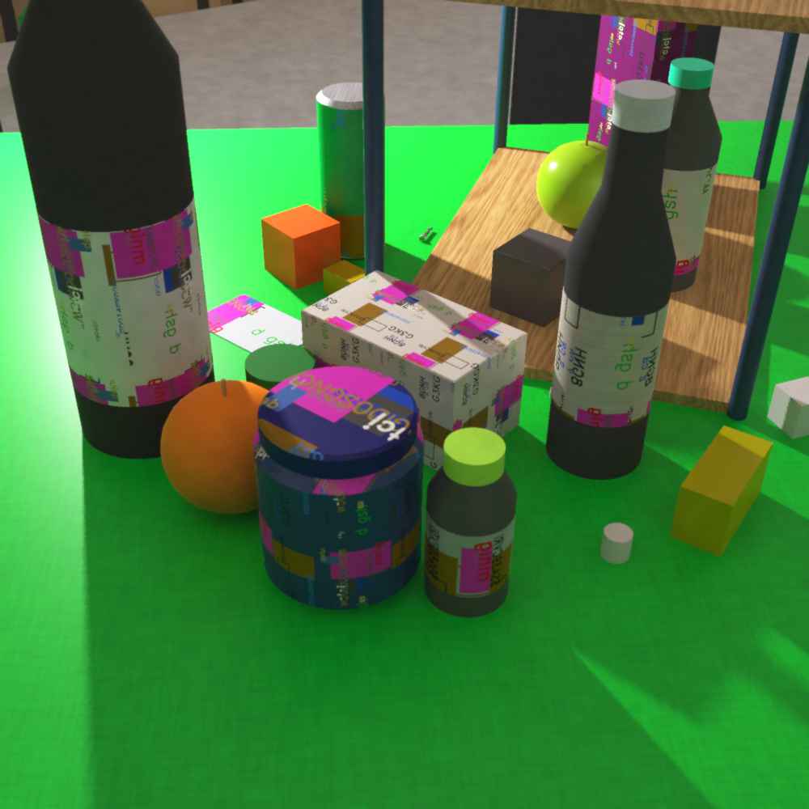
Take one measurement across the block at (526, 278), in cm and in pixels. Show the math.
Physical span ≈ 6.8 cm
Edge pixels: (521, 318), (534, 230)
Apparent span = sqrt((534 - 521)^2 + (318 - 230)^2) = 89 px
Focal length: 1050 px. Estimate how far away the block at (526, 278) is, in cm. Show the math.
Distance = focal length * physical span / apparent span = 1050 * 6.8 / 89 = 80.2 cm
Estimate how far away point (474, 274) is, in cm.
83.8
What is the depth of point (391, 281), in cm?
69.7
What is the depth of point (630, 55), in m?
0.885
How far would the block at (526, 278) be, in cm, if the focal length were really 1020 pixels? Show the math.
Distance = focal length * physical span / apparent span = 1020 * 6.8 / 89 = 77.9 cm
